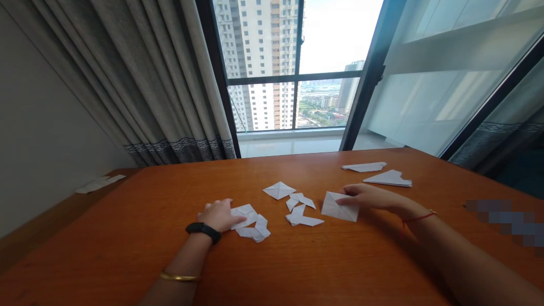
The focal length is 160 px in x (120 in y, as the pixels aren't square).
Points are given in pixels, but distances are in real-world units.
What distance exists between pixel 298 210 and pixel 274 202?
0.226ft

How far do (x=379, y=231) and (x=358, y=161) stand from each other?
33.8 cm

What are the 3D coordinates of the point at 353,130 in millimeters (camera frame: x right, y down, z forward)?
(635, -228, 1349)

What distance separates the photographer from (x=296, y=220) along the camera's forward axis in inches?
14.12

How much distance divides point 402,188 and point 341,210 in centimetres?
21.9

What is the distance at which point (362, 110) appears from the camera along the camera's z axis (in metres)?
1.245

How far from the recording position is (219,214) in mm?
301

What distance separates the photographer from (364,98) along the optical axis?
3.876ft

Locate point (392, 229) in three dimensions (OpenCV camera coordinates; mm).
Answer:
(250, 212, 339)

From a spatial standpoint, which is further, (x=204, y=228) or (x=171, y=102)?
(x=171, y=102)

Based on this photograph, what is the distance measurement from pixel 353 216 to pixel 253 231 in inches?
8.90

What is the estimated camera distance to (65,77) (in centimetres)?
78.8

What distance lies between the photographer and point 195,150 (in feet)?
3.778

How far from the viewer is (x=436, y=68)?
2.231 m

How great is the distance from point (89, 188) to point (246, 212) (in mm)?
1127

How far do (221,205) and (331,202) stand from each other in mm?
257

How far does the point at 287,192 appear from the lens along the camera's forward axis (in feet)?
1.505

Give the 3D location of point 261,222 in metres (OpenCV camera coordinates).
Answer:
(-0.025, 0.214, 0.357)

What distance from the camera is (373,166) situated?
578mm
